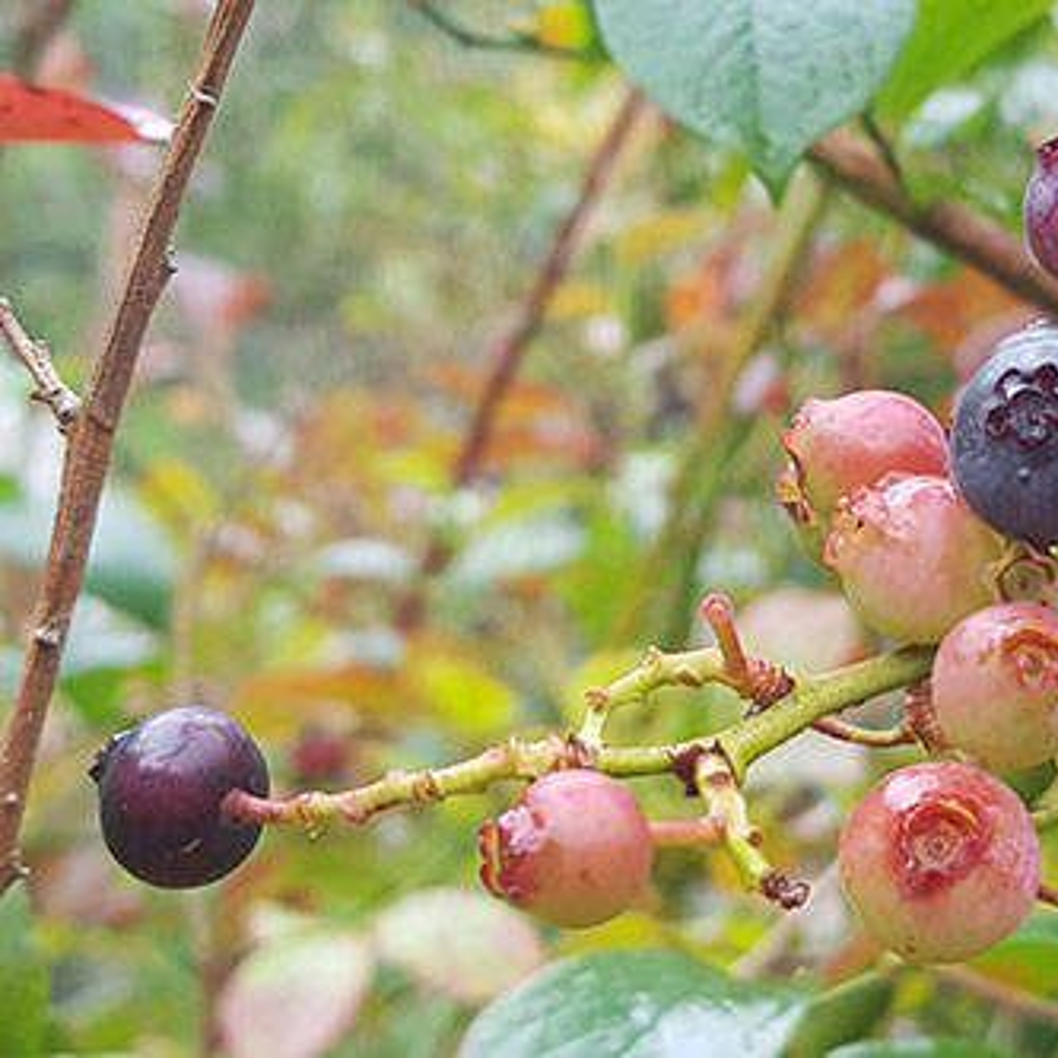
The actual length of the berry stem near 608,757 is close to 4.7 cm.
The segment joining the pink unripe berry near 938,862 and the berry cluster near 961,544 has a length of 2.2 cm.
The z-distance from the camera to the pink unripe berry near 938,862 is 16.1 cm.
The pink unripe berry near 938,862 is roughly 1.3 cm across.
